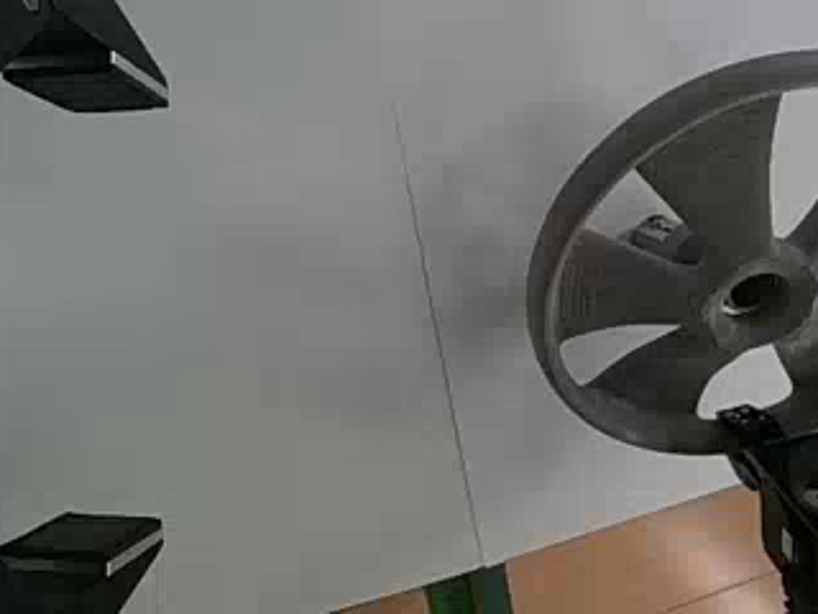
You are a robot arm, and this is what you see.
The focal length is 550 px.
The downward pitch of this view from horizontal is 70 degrees.
